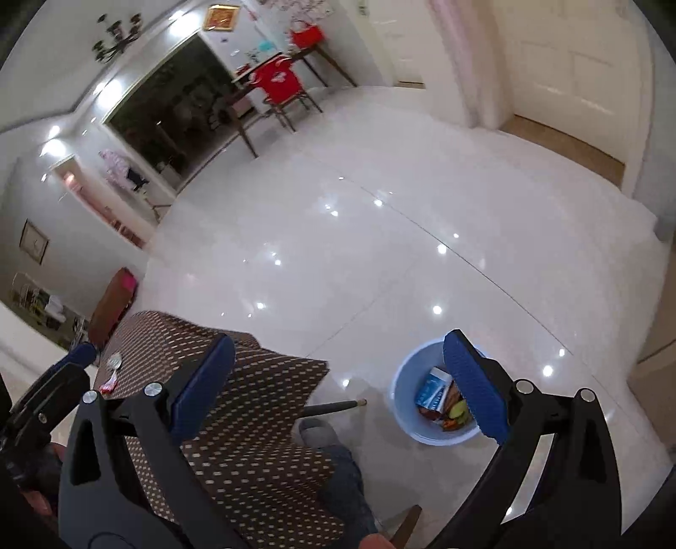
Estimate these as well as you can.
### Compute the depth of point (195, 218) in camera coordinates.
2.607 m

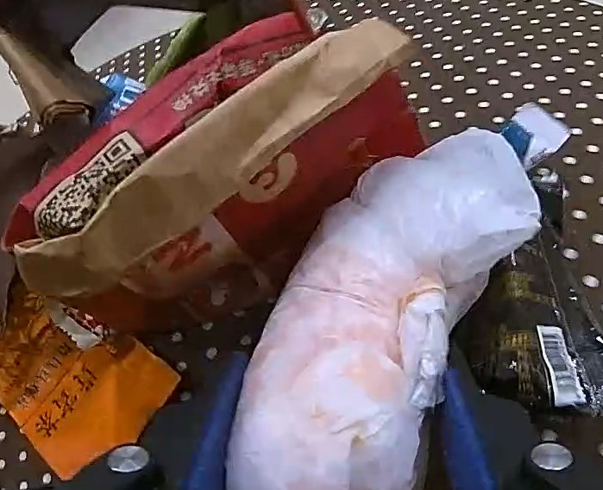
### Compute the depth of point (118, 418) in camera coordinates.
0.168 m

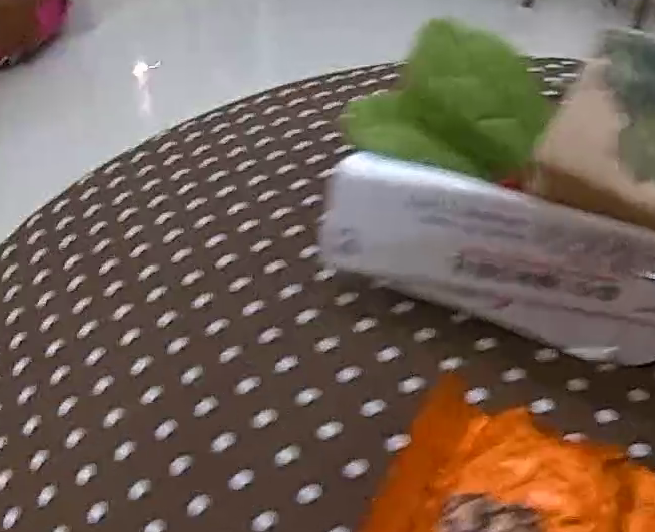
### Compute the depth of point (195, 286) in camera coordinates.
0.176 m

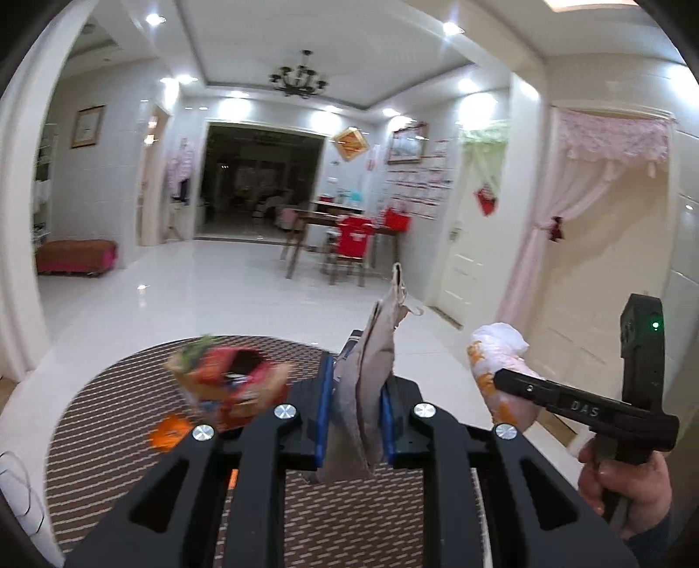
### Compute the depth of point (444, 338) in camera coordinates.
2.358 m

